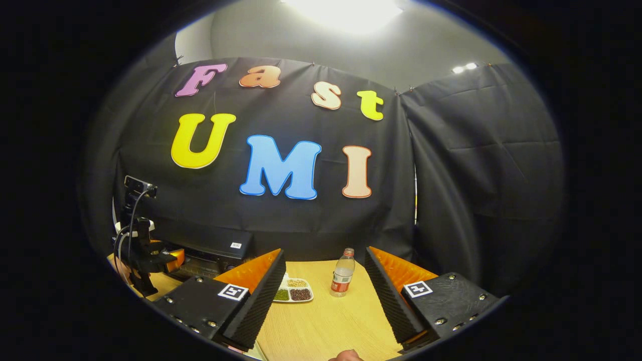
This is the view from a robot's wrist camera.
Please report the distance between the lens and point (287, 285). Give it in millimeters. Just the number.
440
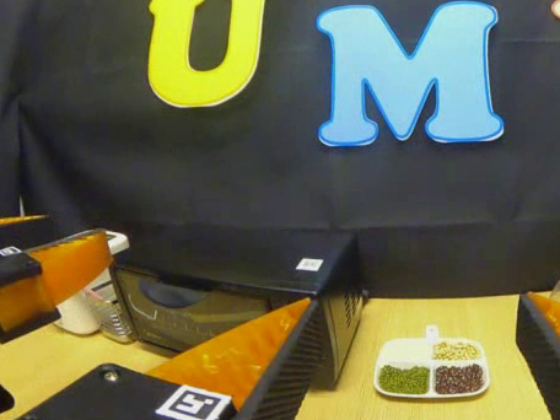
Please report the distance between the lens and point (407, 199). Give it in millimeters. Just the number.
657
